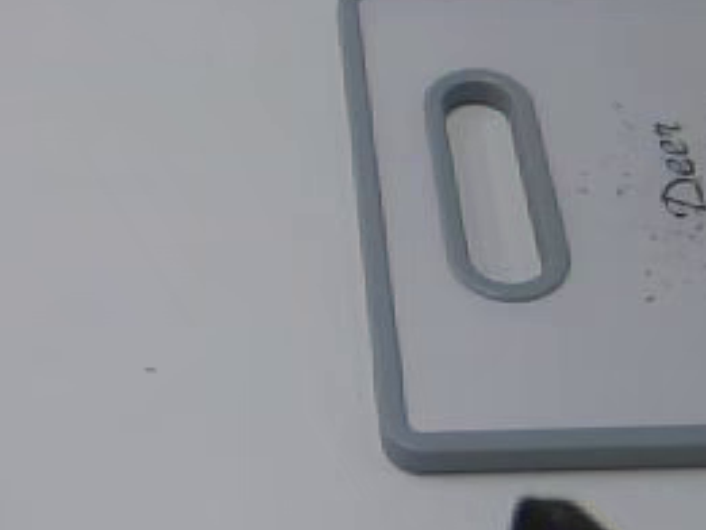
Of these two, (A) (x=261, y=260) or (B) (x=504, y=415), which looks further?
(A) (x=261, y=260)

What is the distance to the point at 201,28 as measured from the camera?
53.9cm

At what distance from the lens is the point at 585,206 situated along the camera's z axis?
47.2 centimetres

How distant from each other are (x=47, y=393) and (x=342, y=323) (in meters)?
0.10

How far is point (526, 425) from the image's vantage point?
41.3 centimetres

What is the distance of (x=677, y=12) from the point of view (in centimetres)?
54.1

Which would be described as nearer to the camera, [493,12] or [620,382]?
[620,382]

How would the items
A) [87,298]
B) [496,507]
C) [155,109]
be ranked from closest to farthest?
[496,507] → [87,298] → [155,109]

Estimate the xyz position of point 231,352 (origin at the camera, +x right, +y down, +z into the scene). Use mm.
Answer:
(-40, 29, 432)

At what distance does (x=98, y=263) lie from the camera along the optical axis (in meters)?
0.46

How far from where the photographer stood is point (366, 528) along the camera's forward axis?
39.2 cm

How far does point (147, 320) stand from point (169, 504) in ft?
0.23

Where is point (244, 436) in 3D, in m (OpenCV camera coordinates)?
(-0.034, 0.053, 0.411)

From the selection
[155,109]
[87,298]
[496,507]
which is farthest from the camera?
[155,109]

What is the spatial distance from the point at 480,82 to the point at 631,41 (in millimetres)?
64

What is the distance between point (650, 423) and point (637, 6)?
19.9 cm

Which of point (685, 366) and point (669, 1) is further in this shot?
point (669, 1)

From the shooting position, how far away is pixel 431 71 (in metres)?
0.52

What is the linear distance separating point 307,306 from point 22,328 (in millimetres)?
96

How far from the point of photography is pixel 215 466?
404 mm

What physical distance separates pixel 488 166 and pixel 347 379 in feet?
0.35

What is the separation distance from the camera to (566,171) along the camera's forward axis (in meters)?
0.48

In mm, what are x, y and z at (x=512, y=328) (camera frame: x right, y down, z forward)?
(51, 20, 437)
